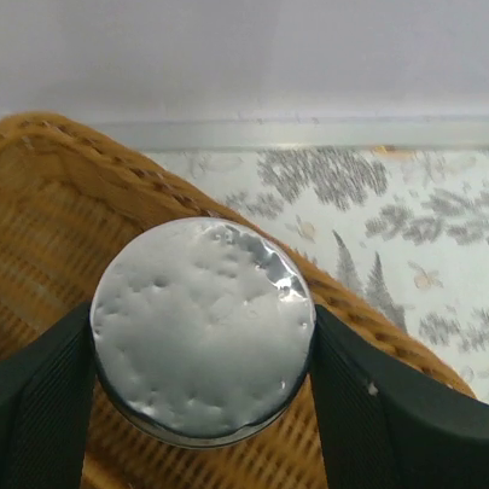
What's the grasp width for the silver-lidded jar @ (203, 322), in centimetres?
5.4 cm
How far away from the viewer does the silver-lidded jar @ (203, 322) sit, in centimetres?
12.5 cm
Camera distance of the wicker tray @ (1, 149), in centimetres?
27.8 cm
